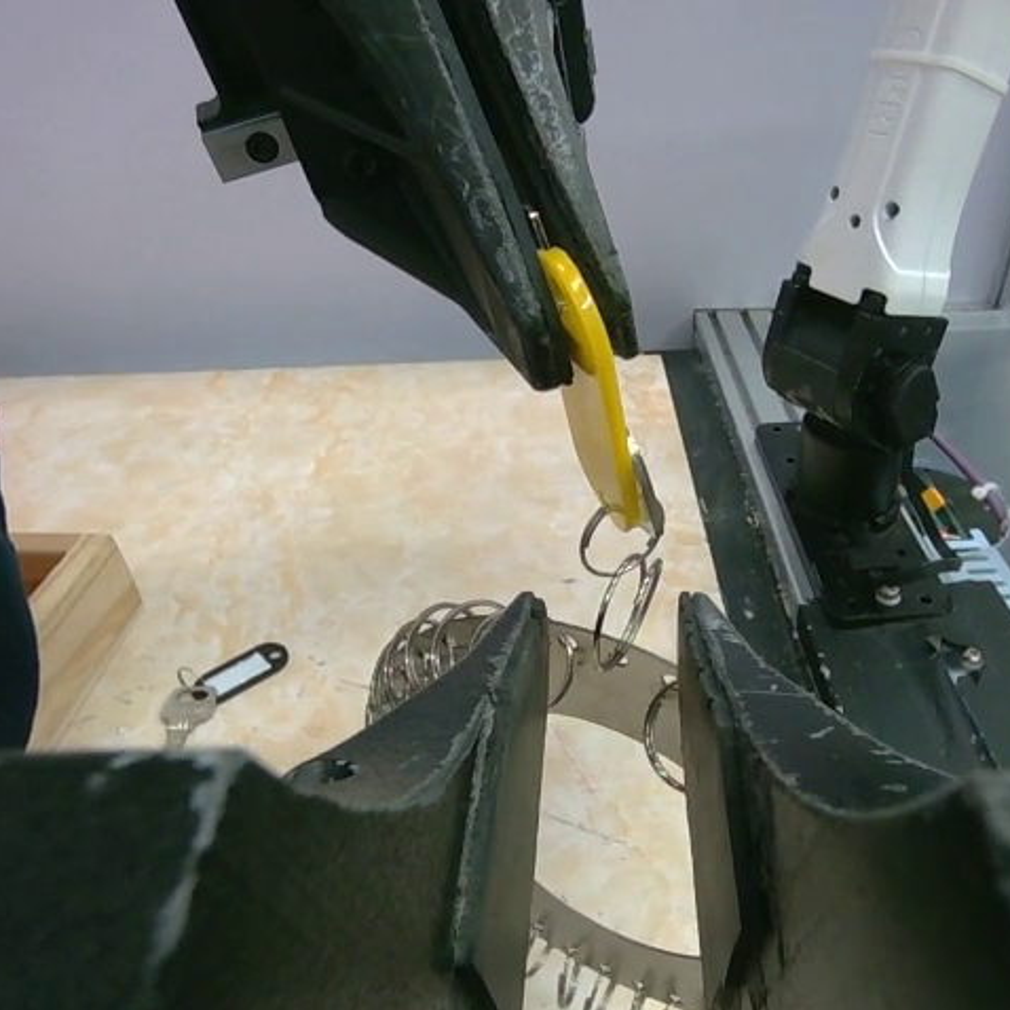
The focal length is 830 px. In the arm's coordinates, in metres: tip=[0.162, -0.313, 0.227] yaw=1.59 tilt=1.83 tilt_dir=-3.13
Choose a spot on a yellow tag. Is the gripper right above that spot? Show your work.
Yellow tag: at (594, 413)
Spot straight below the gripper: (613, 614)
Error right in the picture ~ 0.000 m
Error up in the picture ~ -0.007 m (measured parallel to the ground, though from here the point appears above the landing spot)
Picture right, in the arm's axes = (cos(yaw), sin(yaw)) = (cos(1.59), sin(1.59)) = (-0.019, 1.000)
Picture up, in the arm's axes = (-sin(yaw), cos(yaw)) = (-1.000, -0.019)
Move = error right * picture right + error up * picture up = 0.000 * (-0.019, 1.000) + (-0.007) * (-1.000, -0.019) = (0.007, 0.000) m
Goal = tip + move = (0.162, -0.313) + (0.007, 0.000) = (0.169, -0.313) m
Distance to move = sqrt(0.007**2 + 0.000**2) = 0.007 m
Lined up (within 0.02 m)? 0.007 < 0.02, so yes
